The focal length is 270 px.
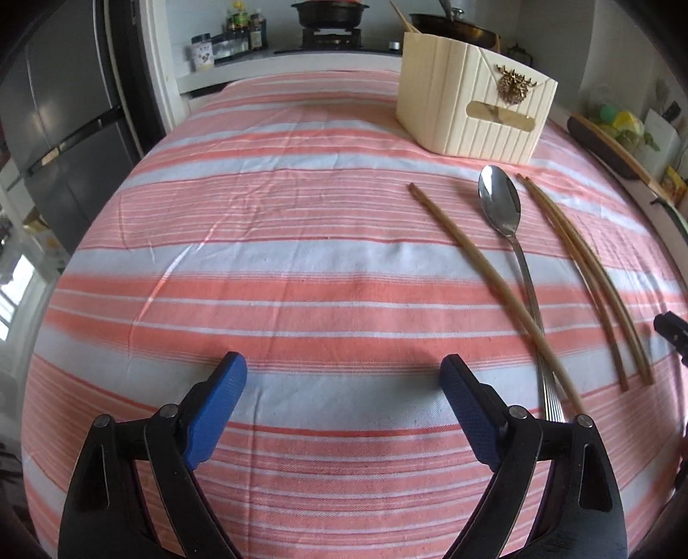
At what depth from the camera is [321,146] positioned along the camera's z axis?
0.740 ft

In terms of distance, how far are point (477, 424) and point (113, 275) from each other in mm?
227

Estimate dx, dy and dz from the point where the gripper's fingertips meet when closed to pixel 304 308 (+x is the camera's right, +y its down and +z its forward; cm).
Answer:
(-1.8, -2.3, 0.1)

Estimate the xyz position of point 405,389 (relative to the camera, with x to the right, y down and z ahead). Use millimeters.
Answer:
(28, 46, 108)

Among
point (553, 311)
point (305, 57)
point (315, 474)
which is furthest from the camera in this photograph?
point (305, 57)

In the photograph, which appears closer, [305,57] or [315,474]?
[315,474]

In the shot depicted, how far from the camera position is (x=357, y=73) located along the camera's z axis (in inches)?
17.83

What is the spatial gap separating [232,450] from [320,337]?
2.63 inches

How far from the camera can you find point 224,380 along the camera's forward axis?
0.09m

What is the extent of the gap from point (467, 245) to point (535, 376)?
0.09 metres

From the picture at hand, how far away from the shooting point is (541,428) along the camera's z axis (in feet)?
0.19

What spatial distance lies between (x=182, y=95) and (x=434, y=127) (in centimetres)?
65.8

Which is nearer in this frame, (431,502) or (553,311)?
(431,502)

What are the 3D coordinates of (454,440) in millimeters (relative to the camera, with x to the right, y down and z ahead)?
(49, 68, 94)

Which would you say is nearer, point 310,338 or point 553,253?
point 310,338

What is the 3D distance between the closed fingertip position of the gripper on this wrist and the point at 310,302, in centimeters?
3.0

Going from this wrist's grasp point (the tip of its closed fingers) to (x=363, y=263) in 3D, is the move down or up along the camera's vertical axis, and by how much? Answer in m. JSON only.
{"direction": "up", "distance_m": 0.046}

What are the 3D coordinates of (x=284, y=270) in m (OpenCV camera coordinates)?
(-0.032, -0.008, 0.145)

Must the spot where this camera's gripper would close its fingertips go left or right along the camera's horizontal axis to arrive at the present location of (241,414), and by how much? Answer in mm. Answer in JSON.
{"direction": "left", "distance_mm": 43}

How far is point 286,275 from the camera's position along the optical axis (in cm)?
14.3

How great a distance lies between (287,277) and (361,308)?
4.4 centimetres

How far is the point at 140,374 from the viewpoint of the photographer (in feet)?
0.34

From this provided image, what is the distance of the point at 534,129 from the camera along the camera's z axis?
199 mm

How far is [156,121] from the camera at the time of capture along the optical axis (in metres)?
0.46

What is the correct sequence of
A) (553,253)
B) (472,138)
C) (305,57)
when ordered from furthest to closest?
(305,57)
(472,138)
(553,253)

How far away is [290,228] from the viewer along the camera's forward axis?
0.537 ft
